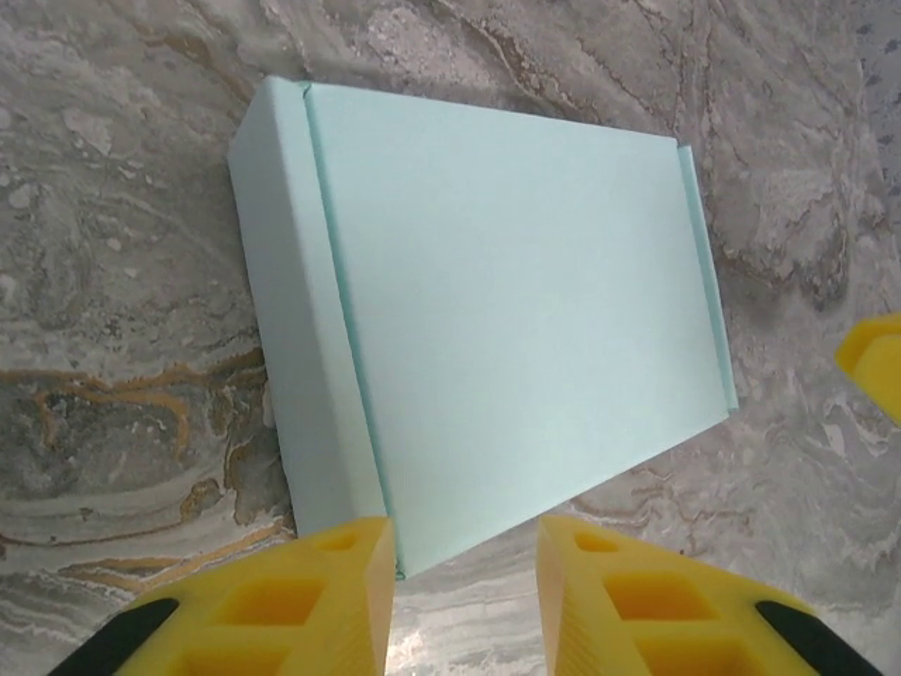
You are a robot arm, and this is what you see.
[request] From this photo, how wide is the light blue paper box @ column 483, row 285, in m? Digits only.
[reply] 0.100
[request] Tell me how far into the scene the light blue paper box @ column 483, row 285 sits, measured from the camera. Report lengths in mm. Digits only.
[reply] 131
